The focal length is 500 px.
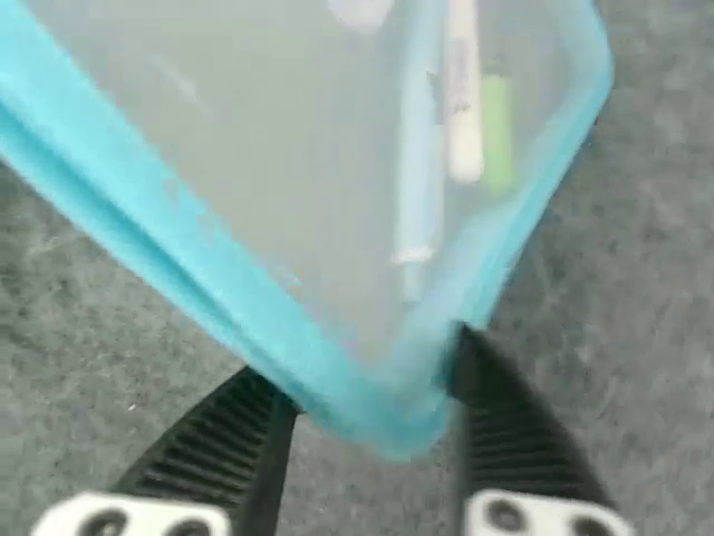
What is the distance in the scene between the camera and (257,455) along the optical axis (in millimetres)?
92

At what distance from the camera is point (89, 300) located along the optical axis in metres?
0.196

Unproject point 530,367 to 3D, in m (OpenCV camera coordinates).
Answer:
(0.073, 0.044, 0.223)

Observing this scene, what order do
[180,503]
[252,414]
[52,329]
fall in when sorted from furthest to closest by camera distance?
[52,329] → [252,414] → [180,503]

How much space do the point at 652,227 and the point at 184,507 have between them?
22.4cm

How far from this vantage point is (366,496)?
0.216m

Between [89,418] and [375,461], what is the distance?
0.116m

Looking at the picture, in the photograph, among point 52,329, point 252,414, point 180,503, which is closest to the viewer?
point 180,503

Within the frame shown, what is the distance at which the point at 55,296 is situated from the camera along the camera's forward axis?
195mm

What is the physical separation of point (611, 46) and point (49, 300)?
253 millimetres

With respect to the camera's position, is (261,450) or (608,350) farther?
(608,350)

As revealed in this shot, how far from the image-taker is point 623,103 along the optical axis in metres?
0.221

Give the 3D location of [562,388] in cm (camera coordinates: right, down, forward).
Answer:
(8.8, 5.3, 22.6)

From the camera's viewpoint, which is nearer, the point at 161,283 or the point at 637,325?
the point at 161,283

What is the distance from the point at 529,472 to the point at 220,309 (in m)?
0.062

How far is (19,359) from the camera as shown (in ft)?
0.637

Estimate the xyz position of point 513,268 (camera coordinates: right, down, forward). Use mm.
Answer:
(64, 0, 219)

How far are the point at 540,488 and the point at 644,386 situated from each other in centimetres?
17.9

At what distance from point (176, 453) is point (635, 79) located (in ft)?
0.759

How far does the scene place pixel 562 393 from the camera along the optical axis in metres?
0.226

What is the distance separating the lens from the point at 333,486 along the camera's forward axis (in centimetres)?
21.4

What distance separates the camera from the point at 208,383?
0.670 feet

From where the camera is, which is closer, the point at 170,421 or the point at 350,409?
the point at 350,409
